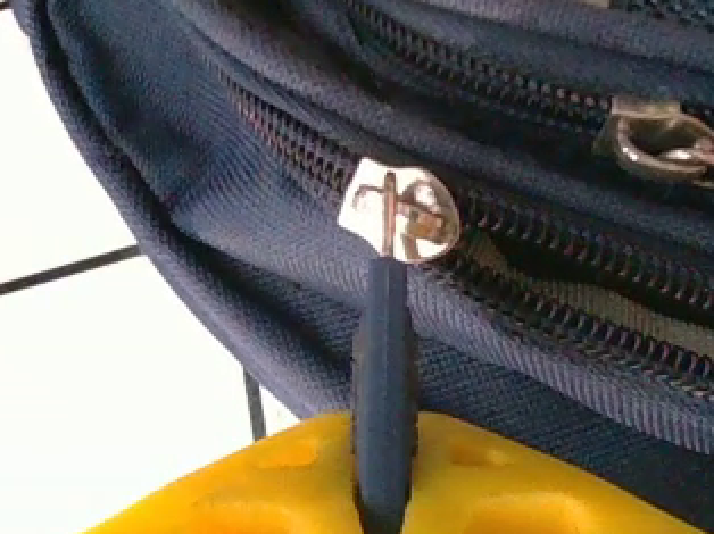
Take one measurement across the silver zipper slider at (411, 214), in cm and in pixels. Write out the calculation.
Actual size: about 1.4 cm
Opposite edges: (343, 195), (461, 229)
Apparent size = sqrt((461 - 343)^2 + (229 - 195)^2) = 123 px
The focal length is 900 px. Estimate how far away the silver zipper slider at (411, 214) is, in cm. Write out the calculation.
Depth = focal length * actual size / apparent size = 900 * 1.4 / 123 = 10.2 cm
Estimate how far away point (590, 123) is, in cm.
10.9
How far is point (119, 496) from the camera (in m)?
0.235
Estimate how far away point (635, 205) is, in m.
0.108
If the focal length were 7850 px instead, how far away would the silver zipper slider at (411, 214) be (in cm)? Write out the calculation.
Depth = focal length * actual size / apparent size = 7850 * 1.4 / 123 = 89.3 cm
